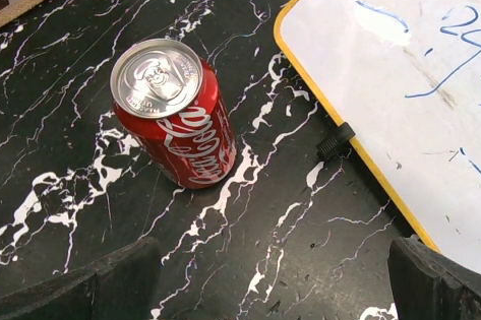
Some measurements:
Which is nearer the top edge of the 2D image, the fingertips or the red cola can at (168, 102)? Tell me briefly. The red cola can at (168, 102) is nearer the top of the 2D image than the fingertips.
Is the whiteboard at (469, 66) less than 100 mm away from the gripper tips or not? no
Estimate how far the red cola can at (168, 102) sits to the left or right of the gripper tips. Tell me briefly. Roughly 64 mm to the left.
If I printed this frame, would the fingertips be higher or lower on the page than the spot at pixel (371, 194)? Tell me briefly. The fingertips are lower in the frame.
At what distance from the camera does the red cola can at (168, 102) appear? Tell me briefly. It's about 229 mm away.
